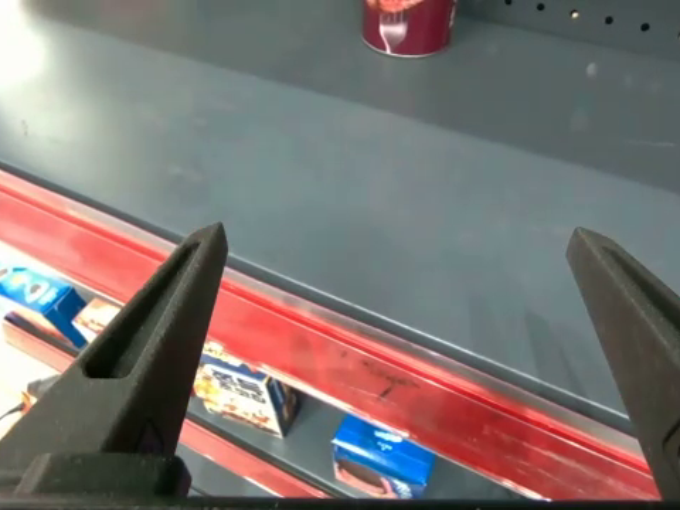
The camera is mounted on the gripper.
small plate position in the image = small plate not found
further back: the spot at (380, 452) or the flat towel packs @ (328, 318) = not found
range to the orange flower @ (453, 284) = no orange flower visible
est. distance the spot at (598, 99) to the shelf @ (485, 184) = 120 mm
